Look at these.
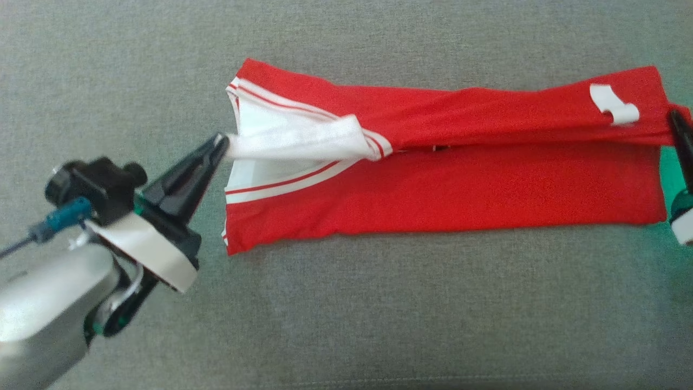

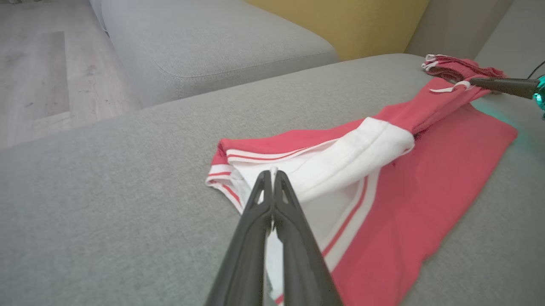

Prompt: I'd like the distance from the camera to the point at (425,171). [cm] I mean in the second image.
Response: 21.8 cm.

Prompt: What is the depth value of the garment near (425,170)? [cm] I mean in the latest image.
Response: 21.9 cm.

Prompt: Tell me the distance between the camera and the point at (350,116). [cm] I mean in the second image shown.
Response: 28.1 cm.

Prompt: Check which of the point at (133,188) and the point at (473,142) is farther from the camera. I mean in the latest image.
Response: The point at (473,142).

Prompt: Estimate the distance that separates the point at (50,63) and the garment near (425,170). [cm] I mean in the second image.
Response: 174.7 cm.

